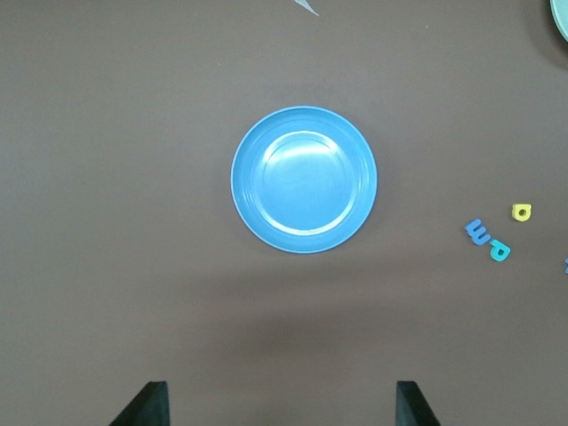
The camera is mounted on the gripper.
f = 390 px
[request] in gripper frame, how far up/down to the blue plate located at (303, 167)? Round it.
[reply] Go 0.14 meters up.
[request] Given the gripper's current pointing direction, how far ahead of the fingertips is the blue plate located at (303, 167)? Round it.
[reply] Still 0.39 meters.
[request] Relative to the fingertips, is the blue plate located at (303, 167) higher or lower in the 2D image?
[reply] In the 2D image, the blue plate located at (303, 167) appears higher than the fingertips.
